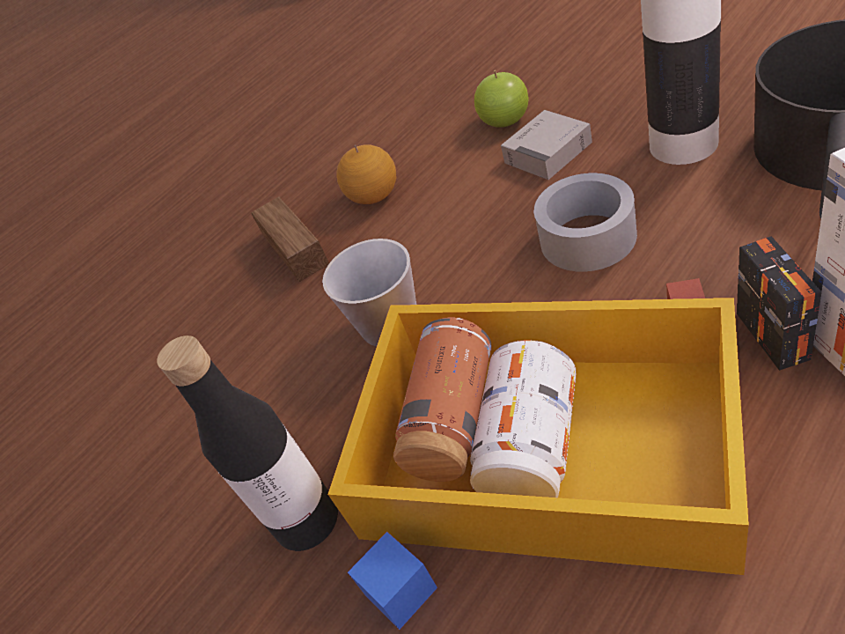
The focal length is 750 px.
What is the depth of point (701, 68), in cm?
76.5
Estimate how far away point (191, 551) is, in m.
0.669
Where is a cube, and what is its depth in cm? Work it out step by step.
Position in the image: (393, 579)
Edges: (367, 552), (420, 605)
Apparent size = sqrt((420 - 367)^2 + (605 - 552)^2) = 75 px
Real size ≈ 5.7 cm
Depth = focal length * real size / apparent size = 750 * 5.7 / 75 = 57.0 cm
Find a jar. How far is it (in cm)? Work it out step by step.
Position in the image: (524, 421)
Edges: (479, 413), (570, 423)
Apparent size = sqrt((570 - 479)^2 + (423 - 413)^2) = 92 px
Real size ≈ 7.2 cm
Depth = focal length * real size / apparent size = 750 * 7.2 / 92 = 58.7 cm
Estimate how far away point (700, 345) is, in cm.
64.2
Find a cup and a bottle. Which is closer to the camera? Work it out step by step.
Cup: at (368, 280), depth ≈ 79.7 cm
Bottle: at (251, 449), depth ≈ 54.2 cm
Compare the depths: 54.2 < 79.7
Closer to the camera: bottle
